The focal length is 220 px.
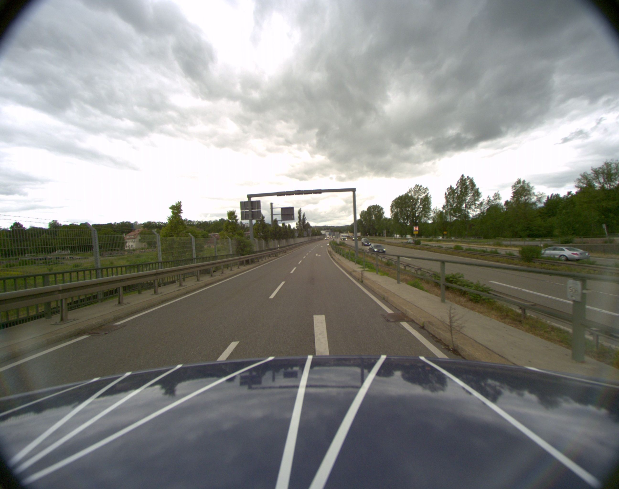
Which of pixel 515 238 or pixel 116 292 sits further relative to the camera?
pixel 515 238

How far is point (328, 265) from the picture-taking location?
1791 cm

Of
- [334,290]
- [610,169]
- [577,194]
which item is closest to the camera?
[334,290]

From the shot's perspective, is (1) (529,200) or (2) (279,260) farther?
(1) (529,200)

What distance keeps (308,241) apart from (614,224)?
61095 millimetres

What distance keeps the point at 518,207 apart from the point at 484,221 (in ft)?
31.8

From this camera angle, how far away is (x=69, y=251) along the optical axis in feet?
18.2

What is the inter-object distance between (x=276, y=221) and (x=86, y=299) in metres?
30.8

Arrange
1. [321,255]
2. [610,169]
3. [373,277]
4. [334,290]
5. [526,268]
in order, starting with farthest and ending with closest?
1. [610,169]
2. [321,255]
3. [526,268]
4. [373,277]
5. [334,290]

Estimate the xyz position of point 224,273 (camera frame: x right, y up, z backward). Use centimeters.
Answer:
(-527, -160, -1329)

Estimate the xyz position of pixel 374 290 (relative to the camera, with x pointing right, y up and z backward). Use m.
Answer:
(2.18, -1.51, -7.45)

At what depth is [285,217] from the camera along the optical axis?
39.8m

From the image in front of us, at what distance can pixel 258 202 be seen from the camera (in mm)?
23347

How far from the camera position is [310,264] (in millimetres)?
18397

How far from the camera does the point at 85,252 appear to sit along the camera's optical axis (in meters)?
5.89

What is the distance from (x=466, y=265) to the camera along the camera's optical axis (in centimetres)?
2168

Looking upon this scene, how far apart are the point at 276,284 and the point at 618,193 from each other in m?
56.0

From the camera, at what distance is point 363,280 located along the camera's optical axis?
8620 millimetres

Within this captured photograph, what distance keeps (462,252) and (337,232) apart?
35106mm

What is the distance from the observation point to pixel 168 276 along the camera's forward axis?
7748 mm

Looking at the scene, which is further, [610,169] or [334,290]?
[610,169]

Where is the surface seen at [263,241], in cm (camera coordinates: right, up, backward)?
(-586, 65, -2678)

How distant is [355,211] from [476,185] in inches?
2374
